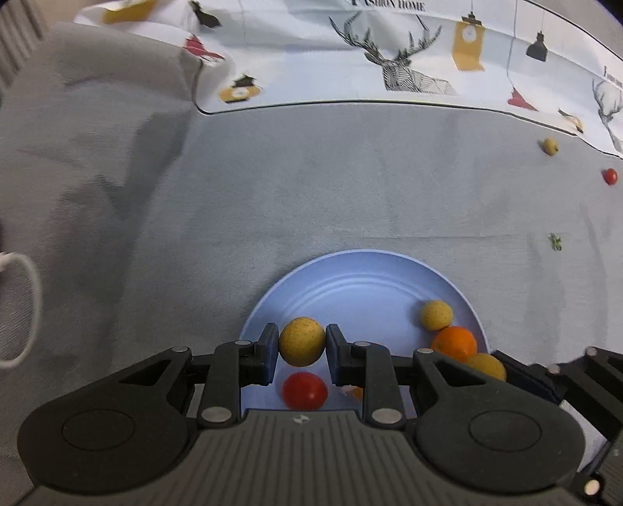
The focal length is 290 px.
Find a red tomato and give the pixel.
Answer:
[609, 176]

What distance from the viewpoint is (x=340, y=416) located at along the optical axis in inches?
2.36

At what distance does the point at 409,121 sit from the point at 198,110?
279 millimetres

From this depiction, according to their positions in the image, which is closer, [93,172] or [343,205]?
[93,172]

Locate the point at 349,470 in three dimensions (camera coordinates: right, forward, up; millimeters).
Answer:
(9, 43, -40)

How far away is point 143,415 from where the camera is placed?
0.176ft

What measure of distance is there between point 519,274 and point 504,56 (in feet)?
1.41

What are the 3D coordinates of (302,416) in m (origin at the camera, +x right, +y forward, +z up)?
(0.000, 0.060, -0.036)

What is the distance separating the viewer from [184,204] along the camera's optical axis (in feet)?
0.88

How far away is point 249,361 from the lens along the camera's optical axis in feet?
0.33

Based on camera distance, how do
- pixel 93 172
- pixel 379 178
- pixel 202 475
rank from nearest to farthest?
pixel 202 475, pixel 93 172, pixel 379 178

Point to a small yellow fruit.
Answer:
(550, 146)

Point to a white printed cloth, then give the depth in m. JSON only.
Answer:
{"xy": [389, 58], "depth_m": 0.366}

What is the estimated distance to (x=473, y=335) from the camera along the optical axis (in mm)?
198

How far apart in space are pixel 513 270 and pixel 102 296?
0.37 metres

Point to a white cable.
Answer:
(37, 301)

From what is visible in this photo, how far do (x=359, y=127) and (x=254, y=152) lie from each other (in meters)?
0.13

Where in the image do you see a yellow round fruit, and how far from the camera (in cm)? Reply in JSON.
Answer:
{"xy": [302, 341], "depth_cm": 12.8}

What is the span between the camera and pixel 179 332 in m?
0.21

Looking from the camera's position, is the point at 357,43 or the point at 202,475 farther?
the point at 357,43

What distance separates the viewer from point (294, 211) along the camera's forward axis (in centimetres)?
26.7

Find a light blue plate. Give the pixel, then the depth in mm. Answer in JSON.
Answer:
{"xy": [351, 280], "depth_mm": 230}

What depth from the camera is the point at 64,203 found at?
13.3 cm
